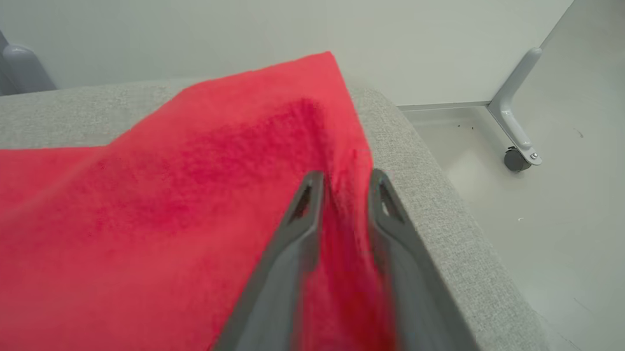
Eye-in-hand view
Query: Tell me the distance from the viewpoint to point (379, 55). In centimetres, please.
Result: 63.7 cm.
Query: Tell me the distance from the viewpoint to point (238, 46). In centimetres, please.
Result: 53.5 cm.
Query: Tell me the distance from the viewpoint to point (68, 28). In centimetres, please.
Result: 43.4 cm.
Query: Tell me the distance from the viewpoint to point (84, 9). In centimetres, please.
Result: 42.1 cm.
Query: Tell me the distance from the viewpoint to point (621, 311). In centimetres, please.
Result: 56.5 cm.
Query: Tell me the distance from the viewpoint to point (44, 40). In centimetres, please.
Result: 43.8 cm.
